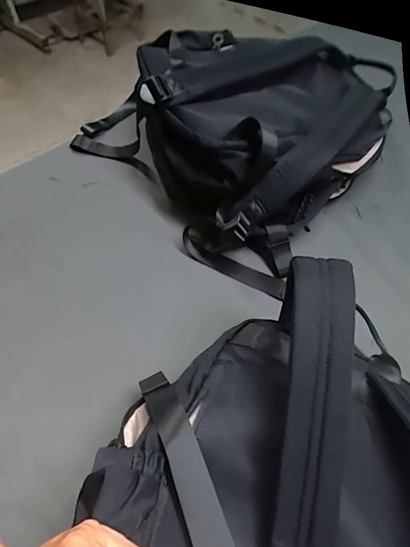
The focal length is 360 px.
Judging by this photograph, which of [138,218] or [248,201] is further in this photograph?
[138,218]

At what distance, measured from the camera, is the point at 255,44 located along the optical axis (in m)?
0.563

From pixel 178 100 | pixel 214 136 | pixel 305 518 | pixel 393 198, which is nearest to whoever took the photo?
pixel 305 518

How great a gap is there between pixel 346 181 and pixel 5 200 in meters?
0.536

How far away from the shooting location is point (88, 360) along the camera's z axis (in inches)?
18.87

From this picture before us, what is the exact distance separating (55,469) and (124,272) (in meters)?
0.241

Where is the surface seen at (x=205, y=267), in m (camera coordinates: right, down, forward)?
(0.001, -0.009, 0.489)

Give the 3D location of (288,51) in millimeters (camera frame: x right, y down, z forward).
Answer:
(116, -309, 504)

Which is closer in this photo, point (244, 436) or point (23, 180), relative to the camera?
point (244, 436)

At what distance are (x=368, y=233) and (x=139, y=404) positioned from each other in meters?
0.391

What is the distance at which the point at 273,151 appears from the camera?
15.88 inches

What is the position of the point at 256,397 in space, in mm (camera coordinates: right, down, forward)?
(44, 107, 313)

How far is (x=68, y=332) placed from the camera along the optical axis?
1.559 feet

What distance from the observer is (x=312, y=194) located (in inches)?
19.44

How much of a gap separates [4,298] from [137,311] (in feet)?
0.553

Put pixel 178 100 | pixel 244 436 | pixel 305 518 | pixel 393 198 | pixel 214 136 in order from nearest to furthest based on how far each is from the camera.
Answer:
pixel 305 518, pixel 244 436, pixel 214 136, pixel 178 100, pixel 393 198

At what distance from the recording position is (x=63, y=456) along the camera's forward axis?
36.1 cm

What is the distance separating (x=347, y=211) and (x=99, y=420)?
1.412ft

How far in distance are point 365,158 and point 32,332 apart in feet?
1.680

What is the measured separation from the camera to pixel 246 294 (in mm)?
481

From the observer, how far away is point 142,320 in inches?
19.50

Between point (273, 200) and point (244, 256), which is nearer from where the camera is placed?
point (273, 200)

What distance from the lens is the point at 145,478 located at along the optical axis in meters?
0.241
